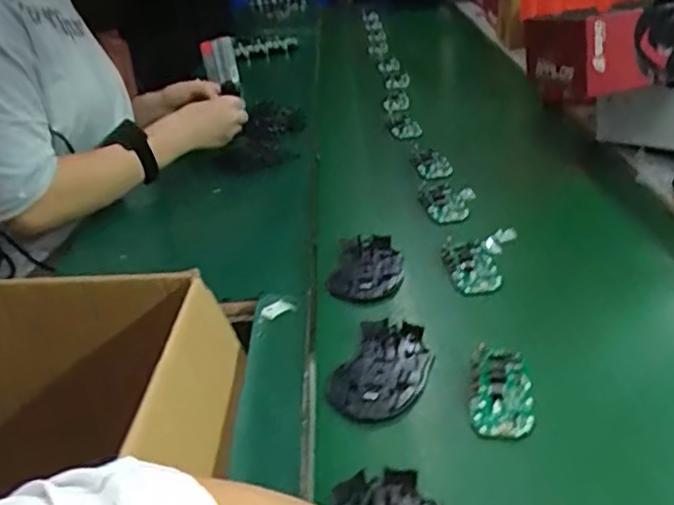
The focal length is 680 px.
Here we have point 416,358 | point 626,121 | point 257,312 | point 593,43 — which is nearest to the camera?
point 416,358

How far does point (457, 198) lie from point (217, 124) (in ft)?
0.947

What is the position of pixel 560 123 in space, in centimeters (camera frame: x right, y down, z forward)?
(33.7, -19.4, 102.3)

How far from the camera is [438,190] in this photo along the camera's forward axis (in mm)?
793

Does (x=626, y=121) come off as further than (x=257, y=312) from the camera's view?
Yes

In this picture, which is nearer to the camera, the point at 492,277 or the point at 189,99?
the point at 492,277

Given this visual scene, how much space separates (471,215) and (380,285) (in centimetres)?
16.9

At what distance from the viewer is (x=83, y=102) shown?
0.647m

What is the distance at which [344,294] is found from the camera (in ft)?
2.104

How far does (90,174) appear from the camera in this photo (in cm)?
68.4

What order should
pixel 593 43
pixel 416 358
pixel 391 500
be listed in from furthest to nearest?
pixel 593 43 → pixel 416 358 → pixel 391 500

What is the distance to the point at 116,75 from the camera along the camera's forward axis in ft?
2.025

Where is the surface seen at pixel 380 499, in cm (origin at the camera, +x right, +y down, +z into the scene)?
(2.9, 16.2, 44.6)

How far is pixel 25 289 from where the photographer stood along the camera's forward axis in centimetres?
54.9

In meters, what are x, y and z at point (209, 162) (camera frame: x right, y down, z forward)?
(-0.151, -0.107, 0.809)

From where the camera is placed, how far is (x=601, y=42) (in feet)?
2.380

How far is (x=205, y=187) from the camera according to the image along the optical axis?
823 mm

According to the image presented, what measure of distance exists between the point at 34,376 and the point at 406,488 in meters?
0.366

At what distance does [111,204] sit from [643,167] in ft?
2.041

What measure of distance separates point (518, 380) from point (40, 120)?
46.6 cm

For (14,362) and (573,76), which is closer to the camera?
(14,362)

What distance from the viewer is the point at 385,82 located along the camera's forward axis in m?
1.076

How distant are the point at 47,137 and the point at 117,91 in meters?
0.081
